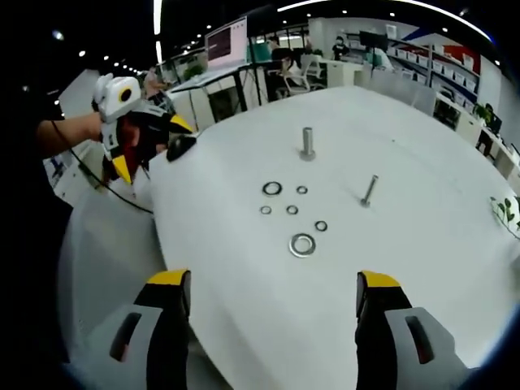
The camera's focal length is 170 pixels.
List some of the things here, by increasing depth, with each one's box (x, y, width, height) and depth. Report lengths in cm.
- metal washer: [288, 233, 28, 25]; 21.7 cm
- metal bolt: [361, 175, 18, 32]; 24.3 cm
- metal bolt: [300, 128, 15, 33]; 33.2 cm

